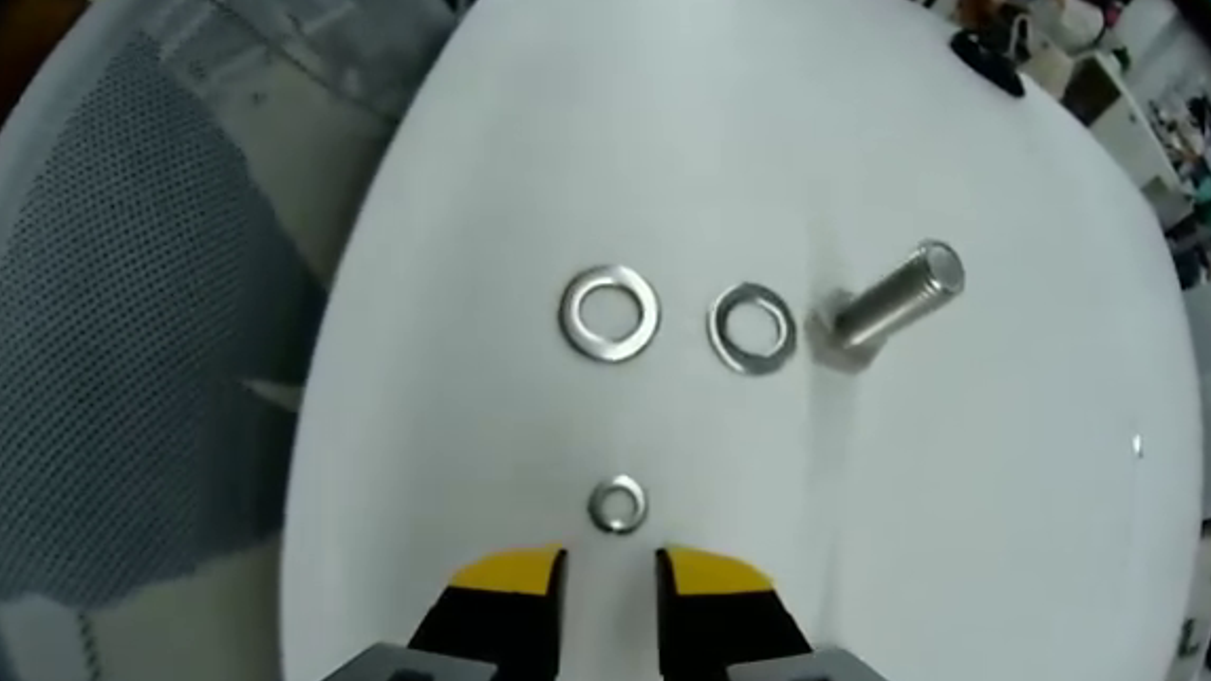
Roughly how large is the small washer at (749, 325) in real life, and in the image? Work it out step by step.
True size ≈ 3.5 cm
Endpoints: (730, 288), (772, 371)
Size in pixels = √((772 − 730)² + (371 − 288)²) = 93 px
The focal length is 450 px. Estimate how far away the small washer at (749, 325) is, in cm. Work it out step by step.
Depth = focal length × true size / size in pixels = 450 × 3.5 / 93 = 16.9 cm
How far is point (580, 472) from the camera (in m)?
0.14
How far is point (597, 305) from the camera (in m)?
0.16
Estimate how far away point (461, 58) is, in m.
0.20
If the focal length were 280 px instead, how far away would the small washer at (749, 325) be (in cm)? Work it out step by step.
Depth = focal length × true size / size in pixels = 280 × 3.5 / 93 = 10.5 cm
